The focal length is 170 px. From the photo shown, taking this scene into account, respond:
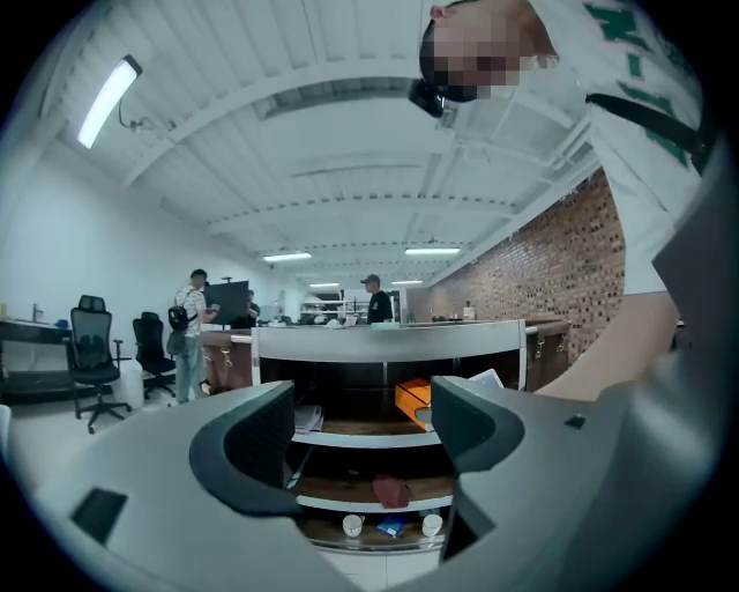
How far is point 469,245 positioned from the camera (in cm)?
404.3

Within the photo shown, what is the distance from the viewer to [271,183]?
200.2cm

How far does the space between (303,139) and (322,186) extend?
106.2 cm

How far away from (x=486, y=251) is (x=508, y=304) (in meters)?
1.343

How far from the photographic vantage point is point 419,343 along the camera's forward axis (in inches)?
15.52

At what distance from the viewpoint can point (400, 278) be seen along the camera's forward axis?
5477mm

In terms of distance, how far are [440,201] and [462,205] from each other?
0.393 m

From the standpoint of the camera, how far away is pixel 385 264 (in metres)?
5.183

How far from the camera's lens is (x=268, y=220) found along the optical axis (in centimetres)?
263.9

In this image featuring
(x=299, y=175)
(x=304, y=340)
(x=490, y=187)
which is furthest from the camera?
(x=490, y=187)

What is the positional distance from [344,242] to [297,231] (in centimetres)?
118.2

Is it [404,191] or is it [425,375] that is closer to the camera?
[425,375]

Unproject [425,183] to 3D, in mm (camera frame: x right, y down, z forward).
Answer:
(841, -1582, 2182)

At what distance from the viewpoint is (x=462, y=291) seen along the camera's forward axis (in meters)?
4.598

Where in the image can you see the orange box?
[413,398]

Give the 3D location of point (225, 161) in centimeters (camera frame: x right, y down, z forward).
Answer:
(-168.0, -158.1, 142.7)

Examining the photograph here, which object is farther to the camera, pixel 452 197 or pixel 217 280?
pixel 217 280

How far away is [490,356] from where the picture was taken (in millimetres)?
523
